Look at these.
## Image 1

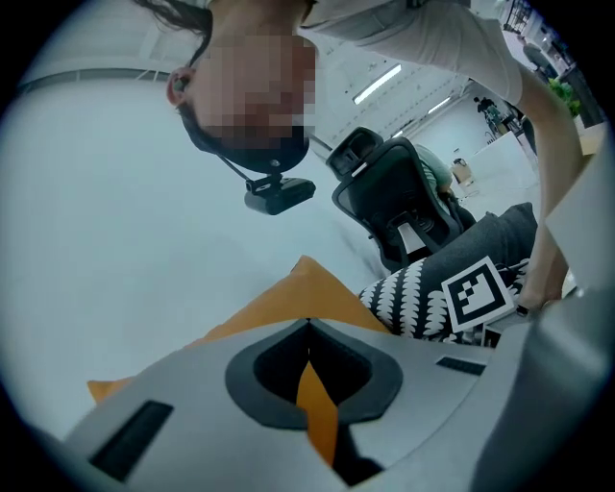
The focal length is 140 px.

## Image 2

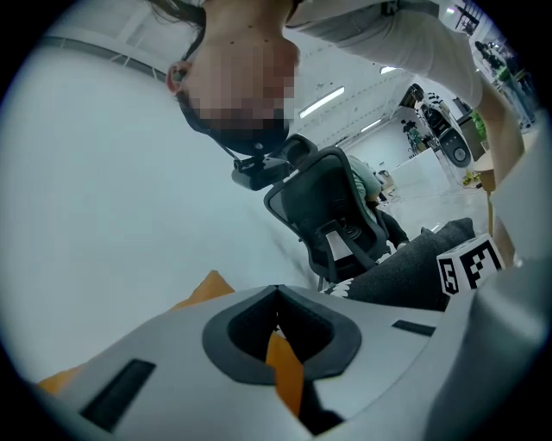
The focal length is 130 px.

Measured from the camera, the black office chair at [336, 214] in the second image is 69.6 centimetres away.
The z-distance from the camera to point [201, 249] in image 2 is 47.4 centimetres.
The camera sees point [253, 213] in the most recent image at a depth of 96.4 centimetres.
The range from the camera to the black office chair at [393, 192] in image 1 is 61.9 centimetres.
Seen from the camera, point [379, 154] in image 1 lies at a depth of 54.1 centimetres.
